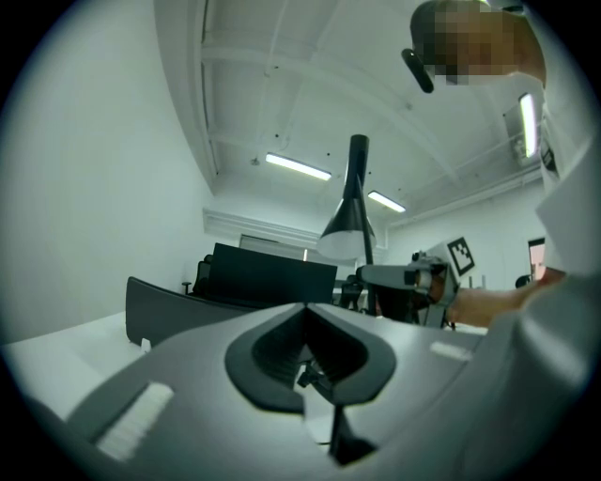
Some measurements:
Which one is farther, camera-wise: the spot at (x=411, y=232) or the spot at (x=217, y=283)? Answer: That would be the spot at (x=411, y=232).
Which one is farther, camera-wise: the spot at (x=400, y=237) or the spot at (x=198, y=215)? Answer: That would be the spot at (x=400, y=237).
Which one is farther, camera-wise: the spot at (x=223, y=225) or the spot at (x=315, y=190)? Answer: That would be the spot at (x=315, y=190).
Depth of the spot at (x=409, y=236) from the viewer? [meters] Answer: About 3.71 metres from the camera.
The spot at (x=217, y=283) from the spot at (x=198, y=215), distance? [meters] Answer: Looks like 2.79 metres.
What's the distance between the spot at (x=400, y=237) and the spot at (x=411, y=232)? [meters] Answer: Somewhere around 0.40 metres.
